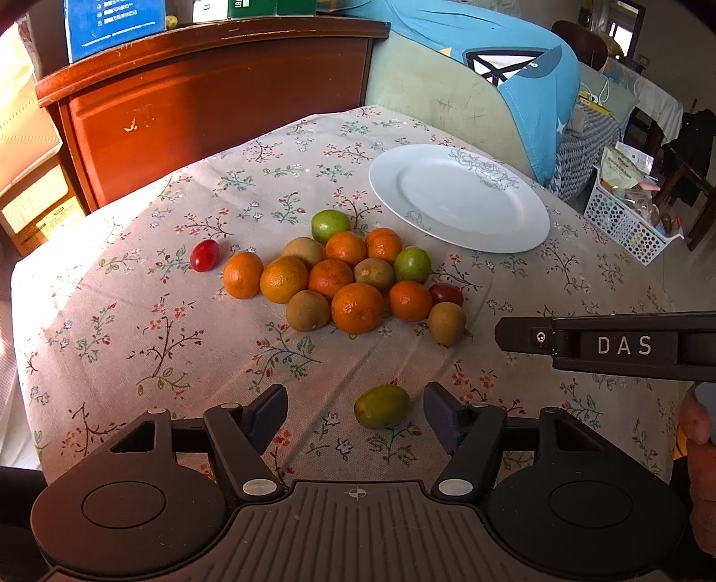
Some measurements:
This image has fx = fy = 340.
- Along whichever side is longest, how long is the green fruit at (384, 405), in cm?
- approximately 3.1 cm
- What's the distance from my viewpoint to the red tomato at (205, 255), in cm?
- approximately 23.2 cm
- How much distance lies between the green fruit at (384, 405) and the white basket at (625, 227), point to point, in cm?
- approximately 128.2 cm
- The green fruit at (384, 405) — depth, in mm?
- approximately 172 mm
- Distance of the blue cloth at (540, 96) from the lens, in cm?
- approximately 31.2 cm
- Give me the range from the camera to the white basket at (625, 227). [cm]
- approximately 92.2 cm
